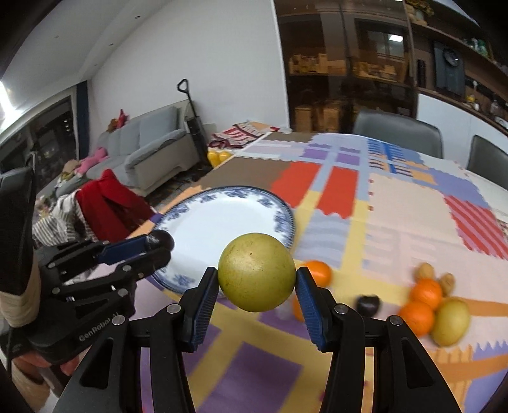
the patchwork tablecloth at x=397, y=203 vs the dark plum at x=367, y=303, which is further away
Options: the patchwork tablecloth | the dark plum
the patchwork tablecloth
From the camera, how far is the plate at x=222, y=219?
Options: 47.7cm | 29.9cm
29.9cm
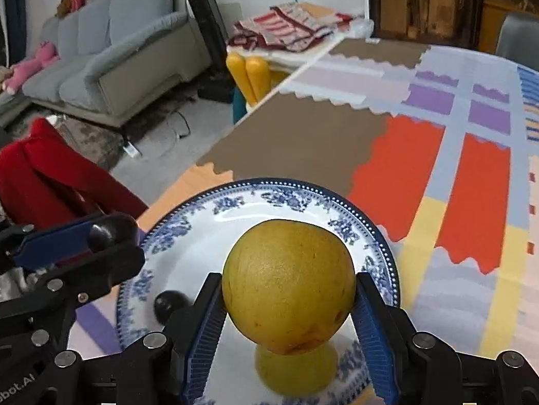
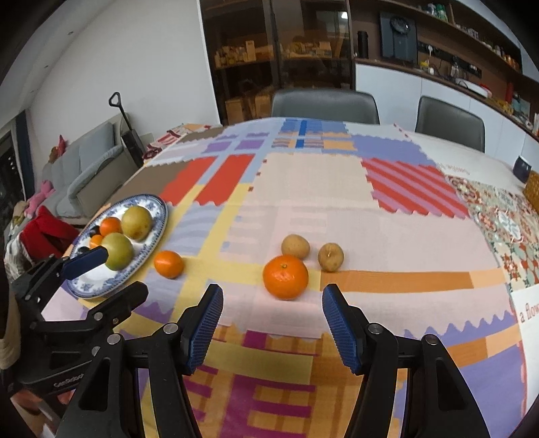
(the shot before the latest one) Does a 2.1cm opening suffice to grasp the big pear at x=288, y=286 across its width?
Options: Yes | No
No
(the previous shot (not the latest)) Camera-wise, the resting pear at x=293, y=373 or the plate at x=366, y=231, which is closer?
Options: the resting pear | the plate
the resting pear
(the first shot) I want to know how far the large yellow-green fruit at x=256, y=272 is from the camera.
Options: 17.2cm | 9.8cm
9.8cm
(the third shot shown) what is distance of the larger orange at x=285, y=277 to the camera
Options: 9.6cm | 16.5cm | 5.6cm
16.5cm
